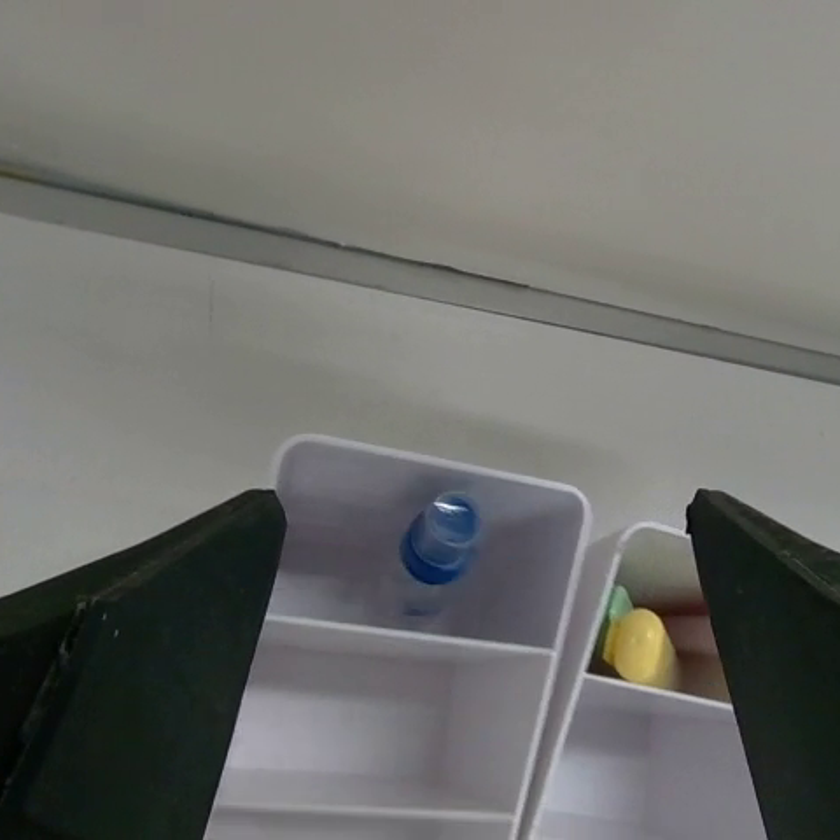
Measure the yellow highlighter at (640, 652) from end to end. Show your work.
True span ≈ 2.4 cm
Edges: (640, 609), (640, 683)
Span in pixels = 683 - 609 = 74 px
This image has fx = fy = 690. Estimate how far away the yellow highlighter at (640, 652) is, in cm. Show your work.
Depth = focal length × true span / span in pixels = 690 × 2.4 / 74 = 22.4 cm
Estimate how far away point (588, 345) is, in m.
0.402
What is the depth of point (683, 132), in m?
0.294
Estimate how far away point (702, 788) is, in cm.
28.0
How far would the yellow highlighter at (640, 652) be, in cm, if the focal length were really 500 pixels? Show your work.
Depth = focal length × true span / span in pixels = 500 × 2.4 / 74 = 16.2 cm
